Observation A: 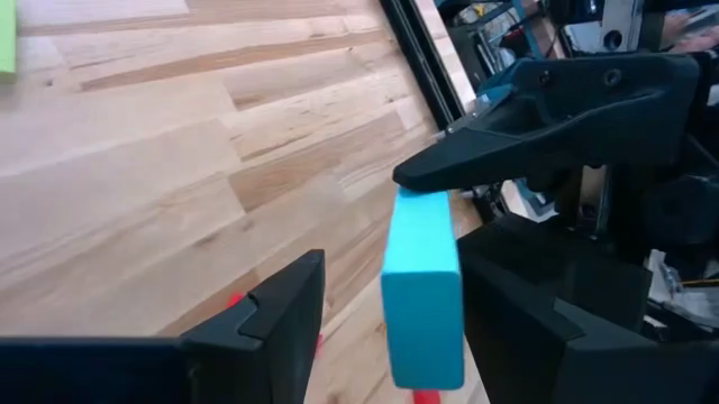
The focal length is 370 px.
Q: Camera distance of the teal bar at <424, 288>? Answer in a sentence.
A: It's 80 millimetres away.
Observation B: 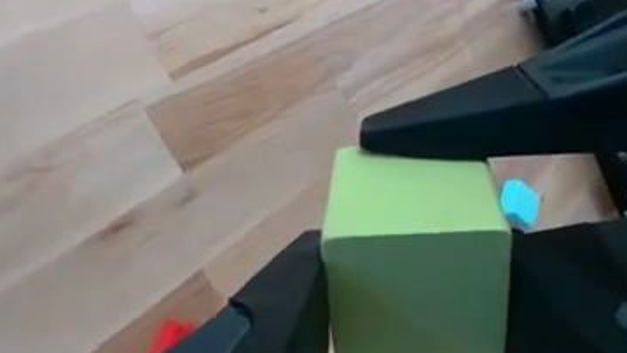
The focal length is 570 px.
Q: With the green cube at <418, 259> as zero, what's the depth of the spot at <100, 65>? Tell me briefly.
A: by 186 millimetres
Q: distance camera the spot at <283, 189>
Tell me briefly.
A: Approximately 322 millimetres.
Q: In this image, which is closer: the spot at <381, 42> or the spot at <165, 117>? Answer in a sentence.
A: The spot at <165, 117> is the nearer one.
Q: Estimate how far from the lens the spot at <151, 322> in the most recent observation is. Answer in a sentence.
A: I'd say 273 millimetres.
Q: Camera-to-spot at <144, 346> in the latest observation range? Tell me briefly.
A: Estimated at 270 millimetres.
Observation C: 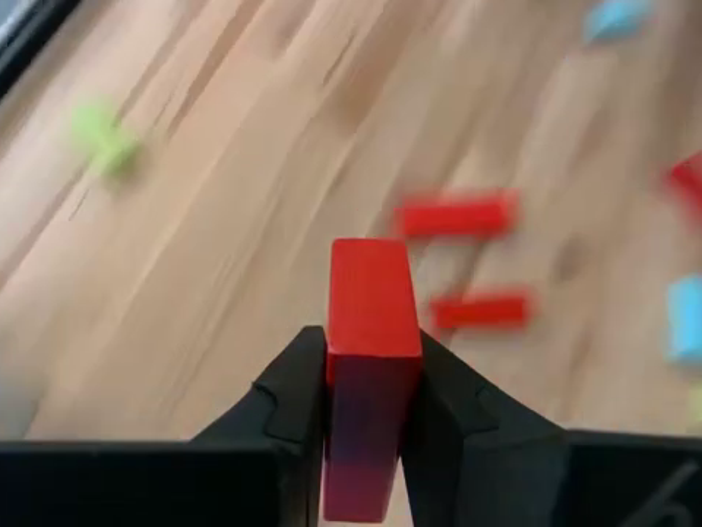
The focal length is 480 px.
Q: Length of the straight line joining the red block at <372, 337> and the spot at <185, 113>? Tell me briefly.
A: ~360 millimetres
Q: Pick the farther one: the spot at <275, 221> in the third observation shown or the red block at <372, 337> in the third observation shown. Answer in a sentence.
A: The spot at <275, 221> in the third observation shown is the farther one.
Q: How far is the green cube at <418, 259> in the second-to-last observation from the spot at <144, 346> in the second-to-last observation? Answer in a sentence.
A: It comes to 216 millimetres.
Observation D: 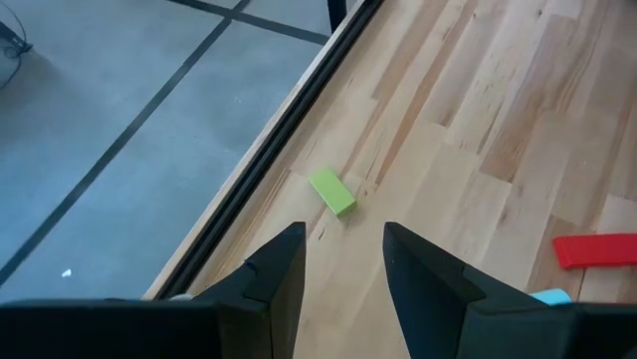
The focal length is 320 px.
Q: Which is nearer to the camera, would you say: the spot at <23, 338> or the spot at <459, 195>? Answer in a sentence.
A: The spot at <23, 338> is nearer the lens.
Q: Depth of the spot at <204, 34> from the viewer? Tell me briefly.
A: Estimated at 1961 millimetres.
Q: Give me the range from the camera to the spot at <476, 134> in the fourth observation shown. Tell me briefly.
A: 398 millimetres from the camera.
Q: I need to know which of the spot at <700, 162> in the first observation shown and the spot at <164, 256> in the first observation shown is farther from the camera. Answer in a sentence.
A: I'd go with the spot at <164, 256> in the first observation shown.
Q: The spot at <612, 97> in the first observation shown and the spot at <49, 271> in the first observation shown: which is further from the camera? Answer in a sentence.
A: The more distant is the spot at <49, 271> in the first observation shown.
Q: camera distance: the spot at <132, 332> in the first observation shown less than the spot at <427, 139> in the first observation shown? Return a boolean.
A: true
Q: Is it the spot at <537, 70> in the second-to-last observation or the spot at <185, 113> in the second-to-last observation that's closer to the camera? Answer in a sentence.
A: I'd say the spot at <185, 113> in the second-to-last observation.
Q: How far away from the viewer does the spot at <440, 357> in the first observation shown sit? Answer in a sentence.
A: It's roughly 84 millimetres from the lens.
